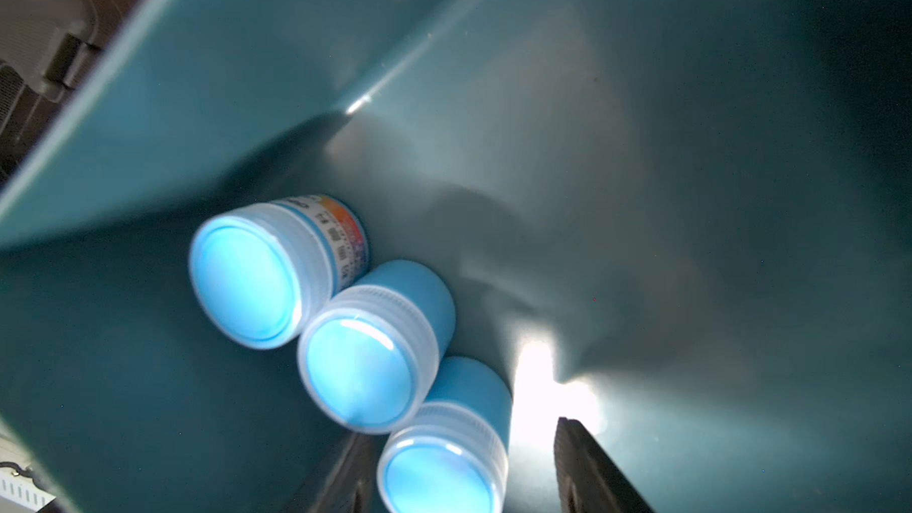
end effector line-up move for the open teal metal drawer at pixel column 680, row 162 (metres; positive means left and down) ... (-0.056, -0.067)
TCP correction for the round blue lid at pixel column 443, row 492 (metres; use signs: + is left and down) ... (0.006, 0.007)
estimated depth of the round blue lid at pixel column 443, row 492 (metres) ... 0.091
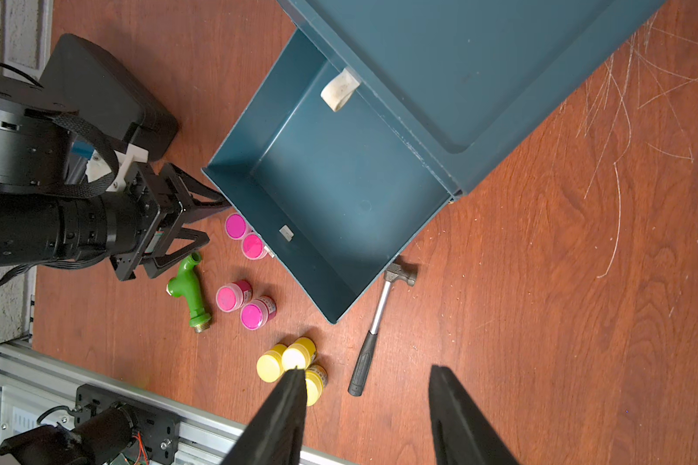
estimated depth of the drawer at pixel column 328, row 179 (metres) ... 0.338
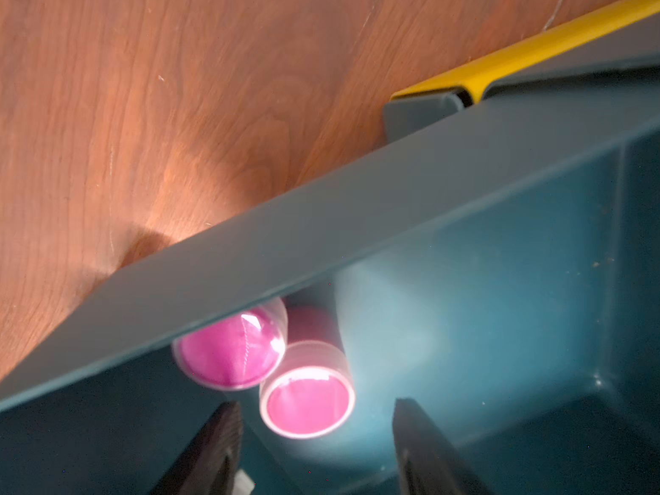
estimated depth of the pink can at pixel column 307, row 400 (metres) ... 0.098
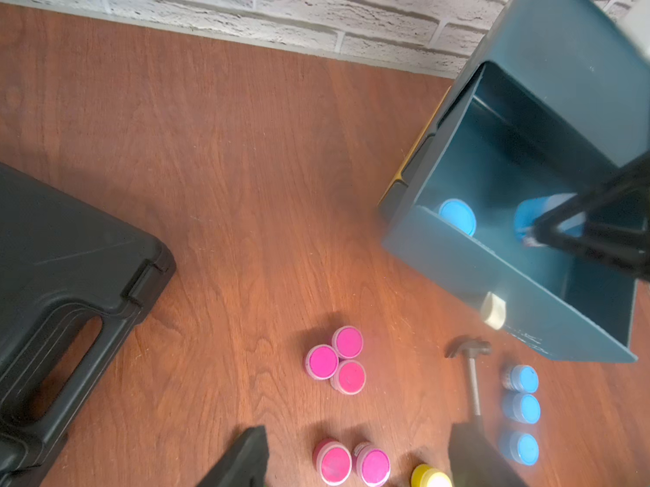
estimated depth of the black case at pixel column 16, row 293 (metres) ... 0.217
